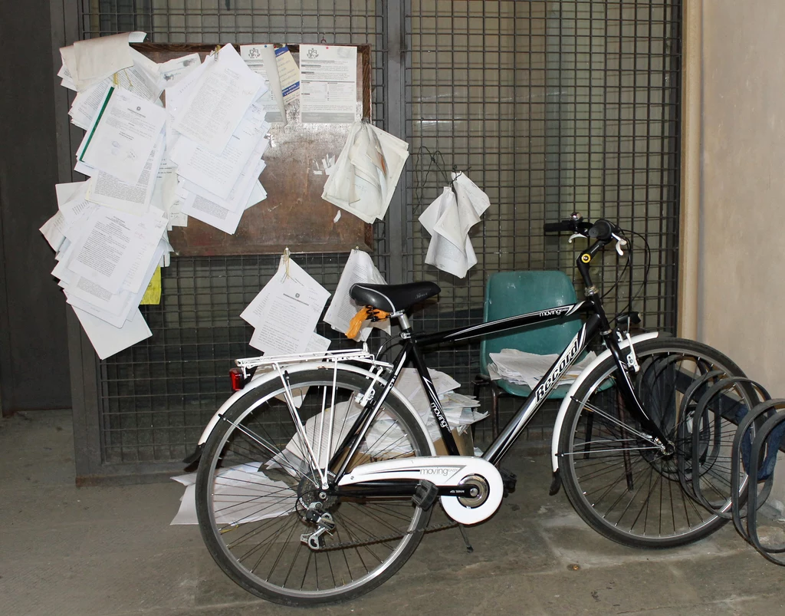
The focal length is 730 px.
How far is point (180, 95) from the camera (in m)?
3.102
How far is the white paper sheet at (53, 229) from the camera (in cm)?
312.9
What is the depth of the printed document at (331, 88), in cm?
316.8
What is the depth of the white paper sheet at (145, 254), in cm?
315.4
